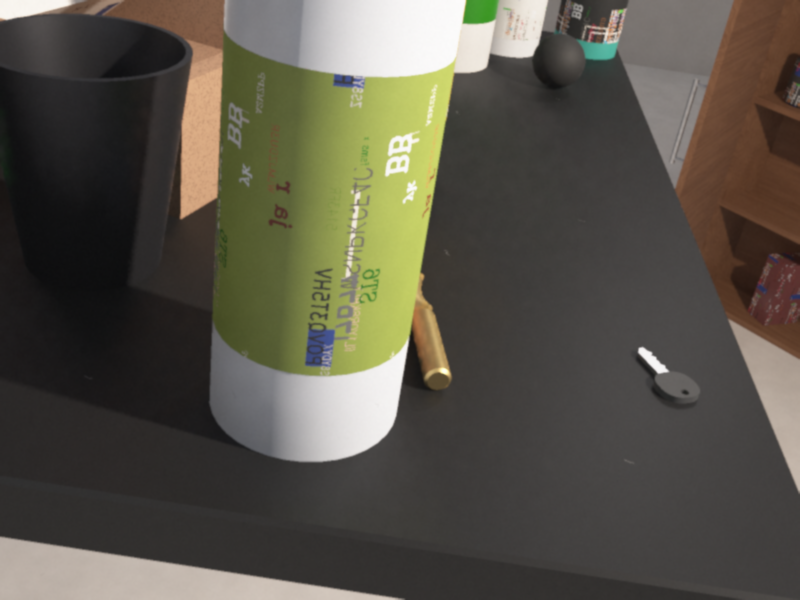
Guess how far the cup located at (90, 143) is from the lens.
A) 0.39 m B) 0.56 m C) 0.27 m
A) 0.39 m
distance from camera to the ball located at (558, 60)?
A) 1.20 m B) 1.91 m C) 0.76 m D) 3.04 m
C) 0.76 m
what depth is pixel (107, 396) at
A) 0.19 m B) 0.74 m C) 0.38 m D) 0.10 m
C) 0.38 m
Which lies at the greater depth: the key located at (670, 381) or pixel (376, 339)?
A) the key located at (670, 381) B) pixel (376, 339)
A) the key located at (670, 381)
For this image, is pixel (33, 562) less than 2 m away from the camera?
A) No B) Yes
B) Yes
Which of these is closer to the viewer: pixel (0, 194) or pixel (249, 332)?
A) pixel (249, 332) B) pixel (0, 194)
A) pixel (249, 332)
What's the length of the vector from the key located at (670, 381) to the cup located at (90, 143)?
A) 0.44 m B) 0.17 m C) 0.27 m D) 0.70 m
C) 0.27 m
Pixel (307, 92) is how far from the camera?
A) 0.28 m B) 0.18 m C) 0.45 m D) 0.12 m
A) 0.28 m
